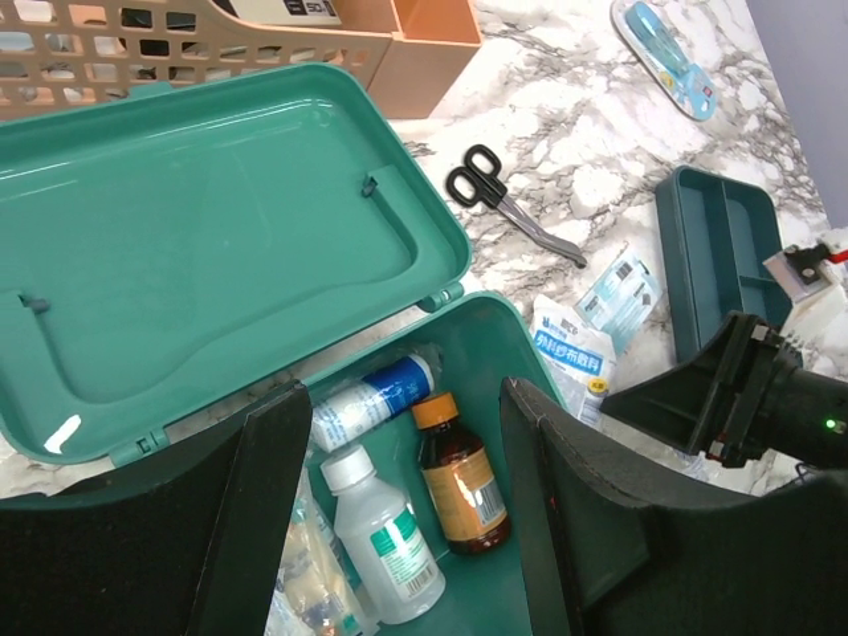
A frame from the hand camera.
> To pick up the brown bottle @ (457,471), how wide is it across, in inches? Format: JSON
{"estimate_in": 1.7}
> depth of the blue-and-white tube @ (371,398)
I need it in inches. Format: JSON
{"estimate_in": 12.7}
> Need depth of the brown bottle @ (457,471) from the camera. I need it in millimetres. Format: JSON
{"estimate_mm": 322}
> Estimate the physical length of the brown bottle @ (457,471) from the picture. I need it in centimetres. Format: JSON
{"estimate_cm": 10.0}
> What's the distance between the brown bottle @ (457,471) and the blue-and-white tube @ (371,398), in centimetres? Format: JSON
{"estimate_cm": 7.0}
